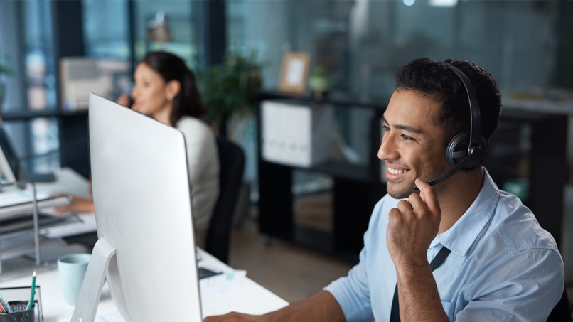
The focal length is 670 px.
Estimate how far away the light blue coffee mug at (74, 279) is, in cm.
163.1
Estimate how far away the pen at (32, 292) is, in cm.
135.5
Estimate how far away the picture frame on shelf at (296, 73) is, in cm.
433.6
